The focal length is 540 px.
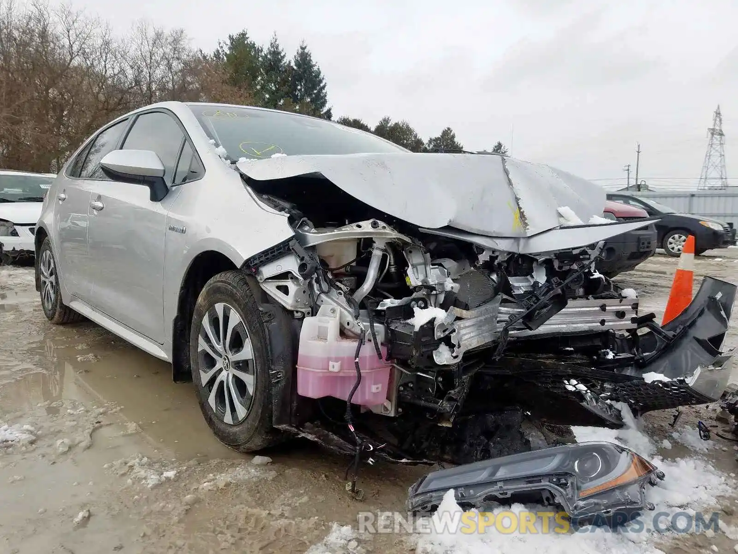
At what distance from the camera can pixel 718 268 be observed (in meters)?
10.3

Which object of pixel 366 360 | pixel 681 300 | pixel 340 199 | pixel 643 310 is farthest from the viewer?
pixel 643 310

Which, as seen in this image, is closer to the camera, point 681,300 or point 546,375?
point 546,375

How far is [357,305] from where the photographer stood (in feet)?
6.89

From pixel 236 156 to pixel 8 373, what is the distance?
7.74ft

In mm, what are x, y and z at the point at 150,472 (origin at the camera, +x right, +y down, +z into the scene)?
(-941, 842, 2340)

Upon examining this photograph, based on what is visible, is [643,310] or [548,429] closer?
[548,429]

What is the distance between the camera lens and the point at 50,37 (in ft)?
68.3

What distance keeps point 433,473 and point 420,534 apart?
234 millimetres

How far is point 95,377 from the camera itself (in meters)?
3.58

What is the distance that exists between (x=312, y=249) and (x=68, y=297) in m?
3.03

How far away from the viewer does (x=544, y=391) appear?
238cm

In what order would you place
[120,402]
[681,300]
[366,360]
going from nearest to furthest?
[366,360], [120,402], [681,300]

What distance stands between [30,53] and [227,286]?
2281 cm

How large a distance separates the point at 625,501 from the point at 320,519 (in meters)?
1.05

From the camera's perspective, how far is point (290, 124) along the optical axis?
135 inches

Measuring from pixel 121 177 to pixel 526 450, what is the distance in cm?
237

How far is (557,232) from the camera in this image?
2371mm

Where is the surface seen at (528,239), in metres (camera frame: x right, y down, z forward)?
(0.69, -0.16, 2.35)

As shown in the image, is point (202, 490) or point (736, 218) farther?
point (736, 218)

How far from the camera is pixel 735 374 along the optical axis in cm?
376

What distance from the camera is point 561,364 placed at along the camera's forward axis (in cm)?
242

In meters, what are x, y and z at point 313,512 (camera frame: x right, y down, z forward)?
(-0.21, 0.88, 2.05)
